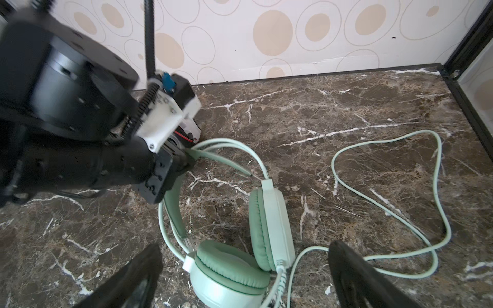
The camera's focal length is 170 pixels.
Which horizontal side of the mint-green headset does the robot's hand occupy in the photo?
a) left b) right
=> b)
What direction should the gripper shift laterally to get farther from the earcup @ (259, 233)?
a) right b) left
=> b)
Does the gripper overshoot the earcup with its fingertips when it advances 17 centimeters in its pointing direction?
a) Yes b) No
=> a)
